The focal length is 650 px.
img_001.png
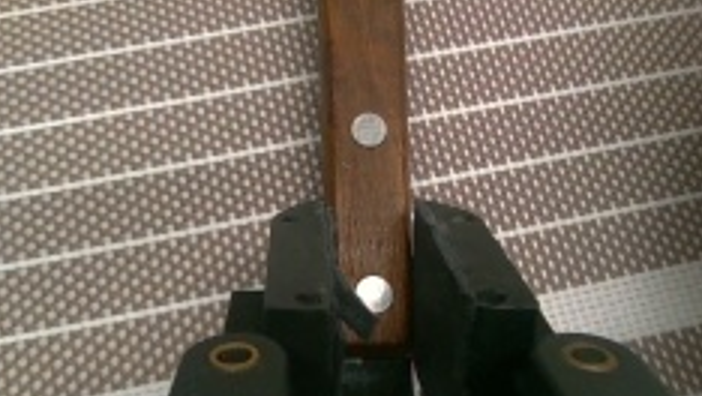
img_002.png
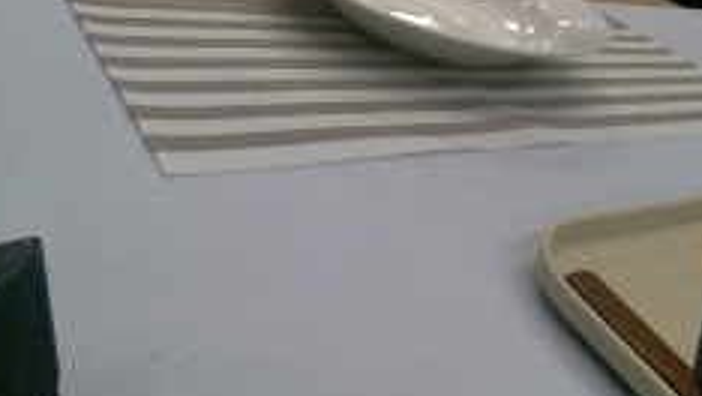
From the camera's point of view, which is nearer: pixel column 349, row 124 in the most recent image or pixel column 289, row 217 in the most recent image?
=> pixel column 289, row 217 in the most recent image
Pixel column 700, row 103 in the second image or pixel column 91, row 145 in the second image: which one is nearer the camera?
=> pixel column 91, row 145 in the second image
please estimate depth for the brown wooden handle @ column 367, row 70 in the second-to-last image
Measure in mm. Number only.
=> 107
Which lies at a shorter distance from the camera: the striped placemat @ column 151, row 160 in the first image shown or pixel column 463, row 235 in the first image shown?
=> pixel column 463, row 235 in the first image shown
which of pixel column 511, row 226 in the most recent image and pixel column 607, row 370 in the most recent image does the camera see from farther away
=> pixel column 511, row 226 in the most recent image
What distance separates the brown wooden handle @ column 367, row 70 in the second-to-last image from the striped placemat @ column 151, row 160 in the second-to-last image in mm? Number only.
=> 45
